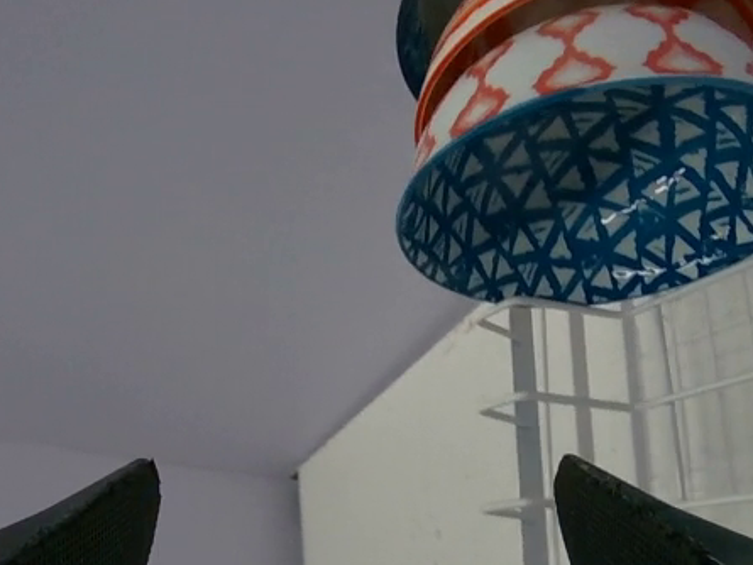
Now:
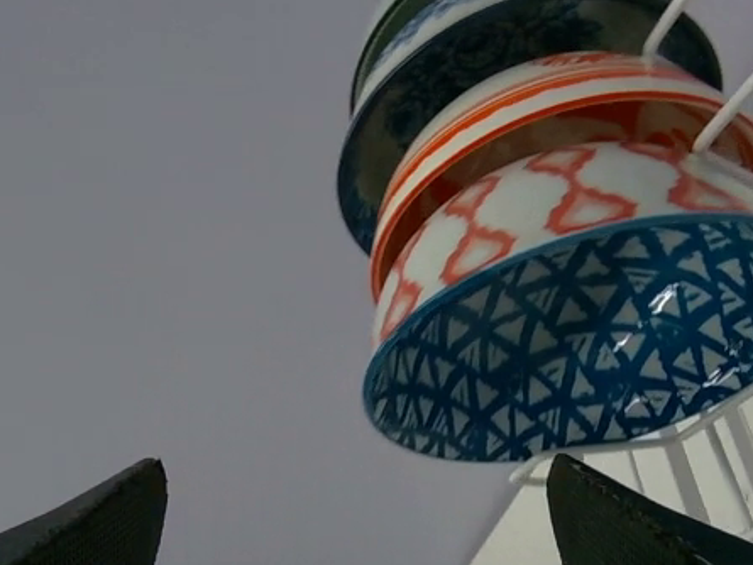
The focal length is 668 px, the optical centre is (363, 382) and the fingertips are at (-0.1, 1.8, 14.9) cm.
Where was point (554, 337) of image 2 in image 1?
[549, 199]
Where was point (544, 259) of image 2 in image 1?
[569, 120]
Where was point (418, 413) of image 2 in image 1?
[427, 231]
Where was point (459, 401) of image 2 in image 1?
[457, 233]
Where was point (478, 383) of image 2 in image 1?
[475, 222]
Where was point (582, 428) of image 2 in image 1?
[552, 286]
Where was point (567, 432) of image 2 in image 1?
[538, 286]
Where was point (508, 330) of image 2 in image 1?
[513, 181]
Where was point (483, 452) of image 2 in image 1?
[464, 285]
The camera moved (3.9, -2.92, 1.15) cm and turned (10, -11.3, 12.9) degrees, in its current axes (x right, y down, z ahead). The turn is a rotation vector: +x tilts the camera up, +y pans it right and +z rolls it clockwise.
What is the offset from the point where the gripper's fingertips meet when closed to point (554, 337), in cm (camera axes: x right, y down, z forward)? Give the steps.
In image 1: (549, 199)
Lens distortion: small
With the camera's turn undone = (549, 199) rotated by (-10, 11.3, -12.9) degrees = (654, 258)
Disparity in x = 654 - 554 = 100 px
Pixels from centre = 654 - 363 = 291 px
Depth = (focal length * move right - pixels from centre * move ahead) / disparity = (668 * 3.9 - 291 * 1.15) / 100 = (2605.2 - 334.65) / 100 = 2270.55 / 100 = 22.7 cm
Right of the camera = (x - centre x) * depth / focal length = (554 - 363) * 22.7 / 668 = 6.5 cm
Down from the camera = (y - centre y) * depth / focal length = (337 - 382) * 22.7 / 668 = -1.5 cm
Offset = (right, down, depth) - fingertips = (6.5, -1.5, 22.7) - (-0.1, 1.8, 14.9) = (6.6, -3.3, 7.8) cm
Would closing now pinch that exact spot? no
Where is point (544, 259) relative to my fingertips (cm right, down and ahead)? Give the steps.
In image 1: (569, 120)
Lens distortion: small
With the camera's turn undone = (569, 120) rotated by (-10, 11.3, -12.9) degrees = (652, 179)
Disparity in x = 652 - 544 = 108 px
Pixels from centre = 652 - 363 = 289 px
Depth = (focal length * move right - pixels from centre * move ahead) / disparity = (668 * 3.9 - 289 * 1.15) / 108 = (2605.2 - 332.35) / 108 = 2272.85 / 108 = 21.0 cm
Right of the camera = (x - centre x) * depth / focal length = (544 - 363) * 21.0 / 668 = 5.7 cm
Down from the camera = (y - centre y) * depth / focal length = (259 - 382) * 21.0 / 668 = -3.9 cm
Offset = (right, down, depth) - fingertips = (5.7, -3.9, 21.0) - (-0.1, 1.8, 14.9) = (5.8, -5.7, 6.1) cm
Would closing now pinch that exact spot? no
